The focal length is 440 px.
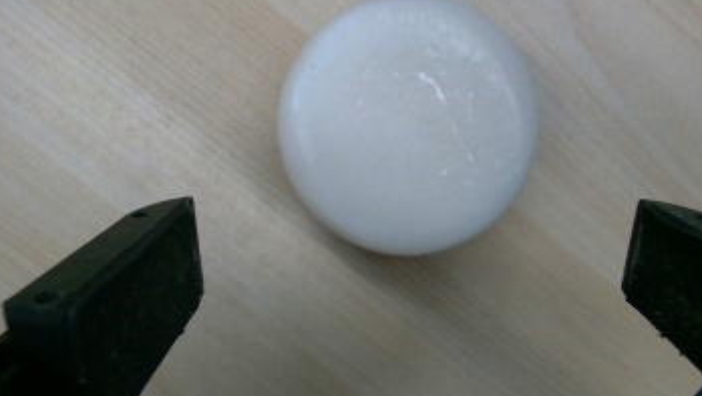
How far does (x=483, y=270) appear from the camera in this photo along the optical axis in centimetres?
14.3

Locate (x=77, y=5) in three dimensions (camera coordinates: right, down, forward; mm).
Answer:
(-83, -59, 135)

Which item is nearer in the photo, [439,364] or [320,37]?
[320,37]

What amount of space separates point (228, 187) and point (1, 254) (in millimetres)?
78

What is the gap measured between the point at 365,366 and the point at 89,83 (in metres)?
0.127

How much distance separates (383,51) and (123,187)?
96mm

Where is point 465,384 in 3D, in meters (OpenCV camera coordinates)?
(0.040, 0.064, 0.150)

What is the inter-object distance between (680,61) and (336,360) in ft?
0.484

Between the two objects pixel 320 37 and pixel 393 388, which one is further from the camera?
pixel 393 388

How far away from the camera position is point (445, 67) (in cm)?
10.2

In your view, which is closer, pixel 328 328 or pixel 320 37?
pixel 320 37

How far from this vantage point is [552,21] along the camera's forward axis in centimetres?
13.0

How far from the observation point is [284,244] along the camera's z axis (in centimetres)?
14.4

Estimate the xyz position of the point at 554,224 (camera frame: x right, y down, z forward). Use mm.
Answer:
(67, 9, 140)

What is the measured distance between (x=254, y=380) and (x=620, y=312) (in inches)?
4.98

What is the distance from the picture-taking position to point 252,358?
15.1 centimetres

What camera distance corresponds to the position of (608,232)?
14.0 centimetres

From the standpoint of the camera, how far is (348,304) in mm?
147

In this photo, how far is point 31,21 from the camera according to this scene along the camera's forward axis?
13.6 centimetres

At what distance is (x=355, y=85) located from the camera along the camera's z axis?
0.103 m

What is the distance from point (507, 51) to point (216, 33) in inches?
3.40
